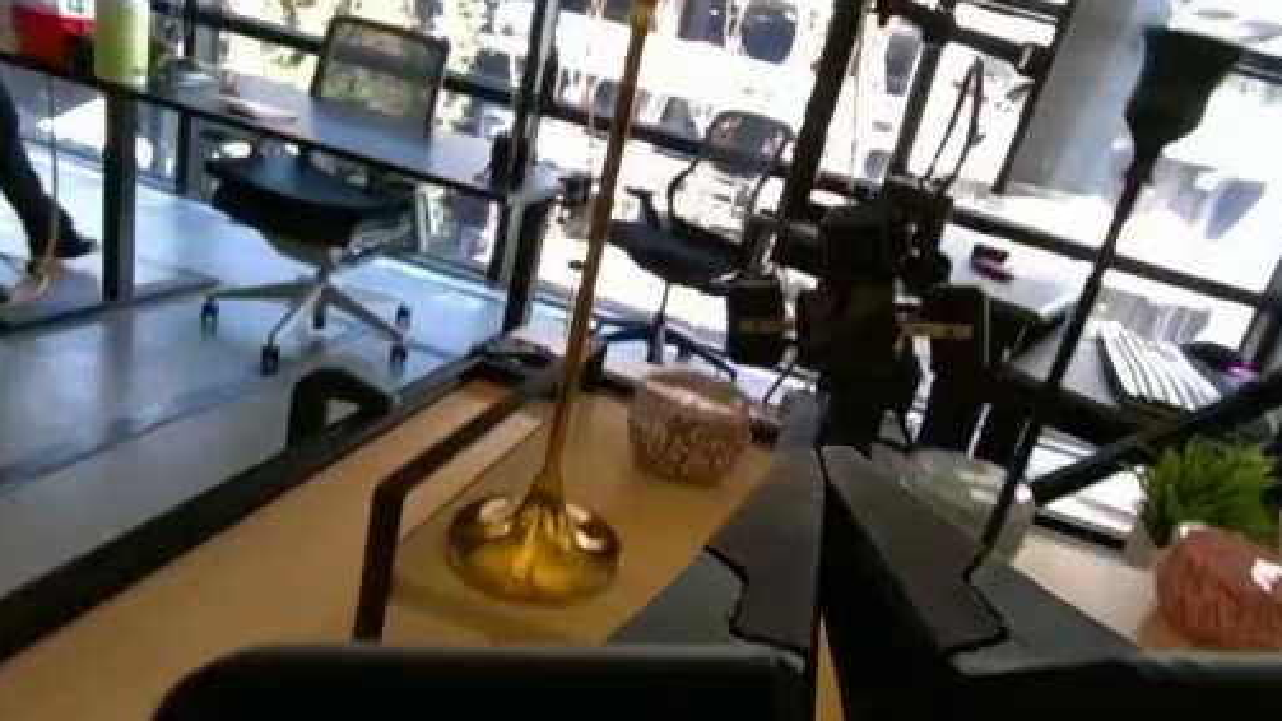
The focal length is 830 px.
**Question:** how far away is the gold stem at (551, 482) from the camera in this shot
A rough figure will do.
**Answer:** Roughly 31 cm.

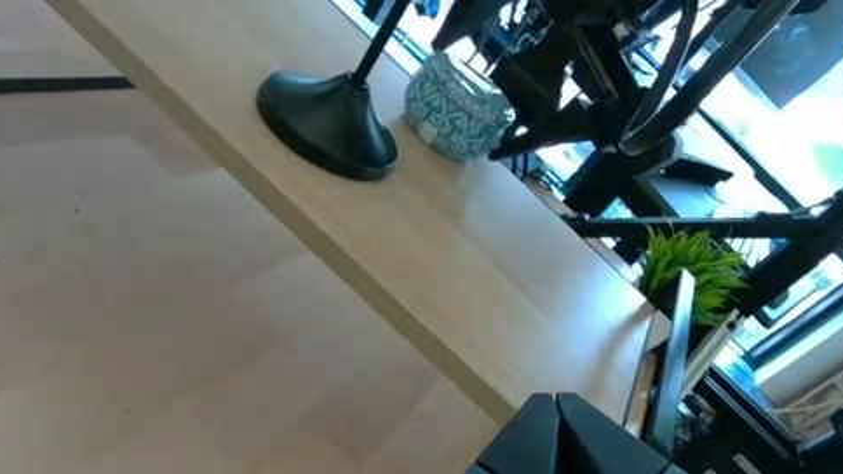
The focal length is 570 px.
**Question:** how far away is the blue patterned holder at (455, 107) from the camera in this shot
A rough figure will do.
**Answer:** Roughly 31 cm.

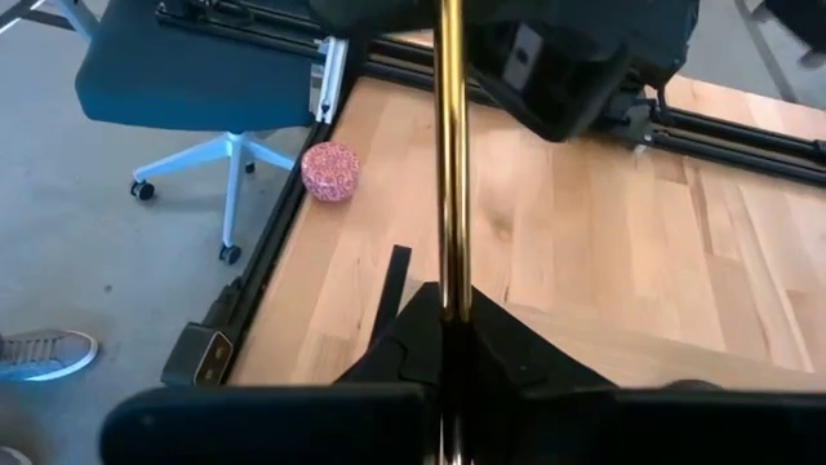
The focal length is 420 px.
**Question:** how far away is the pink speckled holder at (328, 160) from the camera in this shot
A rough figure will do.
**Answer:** Roughly 45 cm.

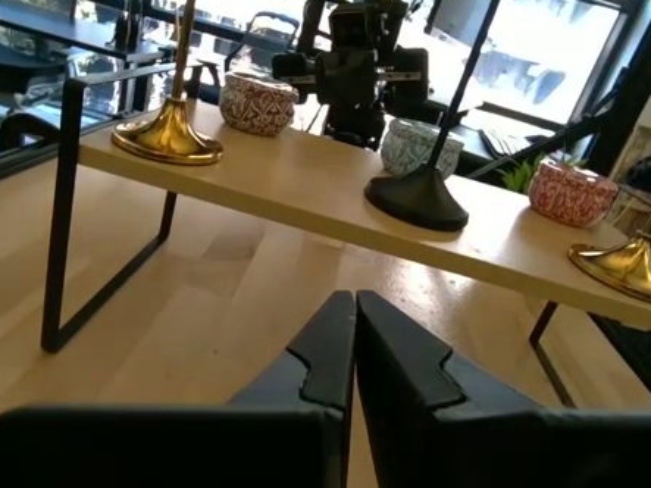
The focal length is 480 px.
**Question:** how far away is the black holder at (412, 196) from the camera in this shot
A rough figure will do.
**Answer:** Roughly 29 cm.

